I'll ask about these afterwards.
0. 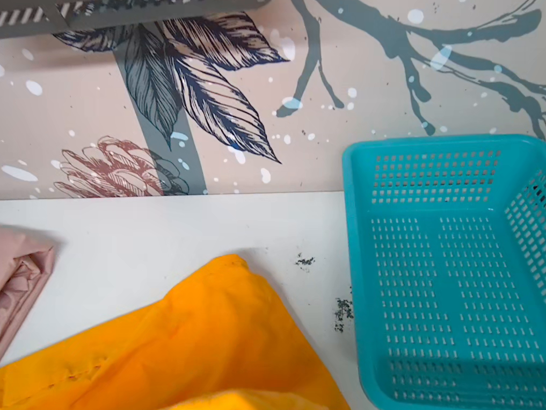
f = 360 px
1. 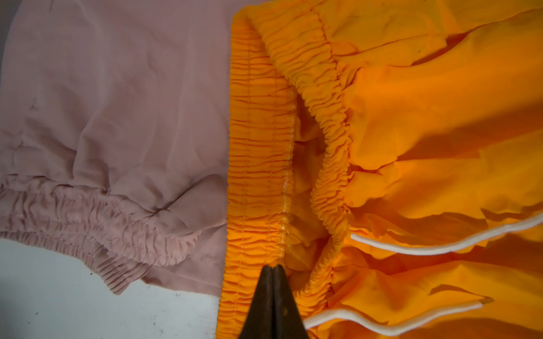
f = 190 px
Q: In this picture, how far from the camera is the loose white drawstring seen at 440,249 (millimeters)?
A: 134
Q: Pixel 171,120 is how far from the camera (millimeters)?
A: 140
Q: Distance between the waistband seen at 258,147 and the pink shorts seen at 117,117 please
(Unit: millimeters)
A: 114
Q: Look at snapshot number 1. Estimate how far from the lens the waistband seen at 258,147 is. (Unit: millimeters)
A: 128
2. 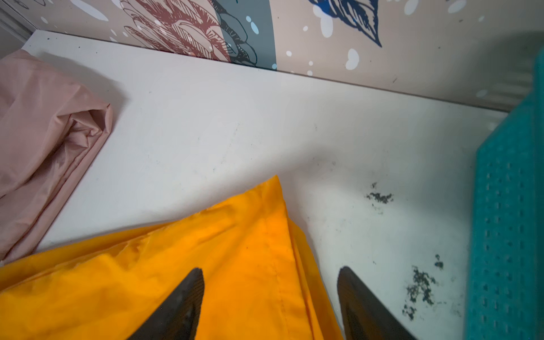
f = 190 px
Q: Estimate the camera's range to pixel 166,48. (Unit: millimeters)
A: 370
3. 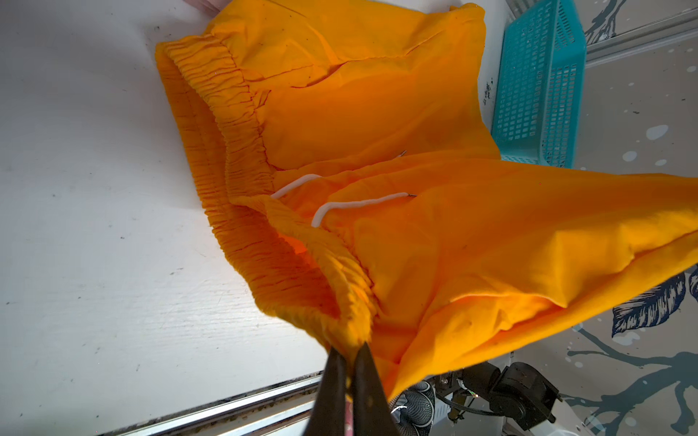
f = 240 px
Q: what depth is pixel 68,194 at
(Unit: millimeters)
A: 170
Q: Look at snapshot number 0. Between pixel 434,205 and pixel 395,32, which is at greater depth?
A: pixel 434,205
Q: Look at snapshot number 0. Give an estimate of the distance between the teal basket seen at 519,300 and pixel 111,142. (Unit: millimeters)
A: 642
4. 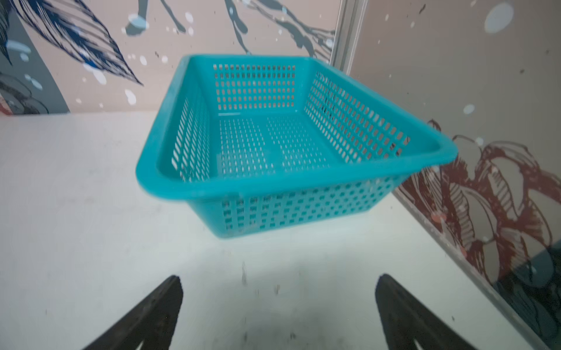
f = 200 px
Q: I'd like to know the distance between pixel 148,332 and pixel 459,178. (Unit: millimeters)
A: 338
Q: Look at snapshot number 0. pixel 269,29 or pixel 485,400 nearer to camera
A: pixel 485,400
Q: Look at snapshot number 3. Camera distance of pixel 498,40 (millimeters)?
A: 551
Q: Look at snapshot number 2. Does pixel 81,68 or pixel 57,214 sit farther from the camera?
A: pixel 81,68
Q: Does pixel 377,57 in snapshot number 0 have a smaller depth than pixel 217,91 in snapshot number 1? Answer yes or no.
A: no
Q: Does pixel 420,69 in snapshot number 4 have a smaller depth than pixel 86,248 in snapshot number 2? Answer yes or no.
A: no
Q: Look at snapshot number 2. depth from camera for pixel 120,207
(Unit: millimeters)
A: 271
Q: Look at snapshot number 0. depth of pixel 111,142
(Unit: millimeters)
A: 618
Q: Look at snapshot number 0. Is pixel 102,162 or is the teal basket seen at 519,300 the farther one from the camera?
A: pixel 102,162
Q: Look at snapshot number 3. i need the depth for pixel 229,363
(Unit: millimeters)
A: 243
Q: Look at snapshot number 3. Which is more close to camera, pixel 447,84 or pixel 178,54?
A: pixel 178,54
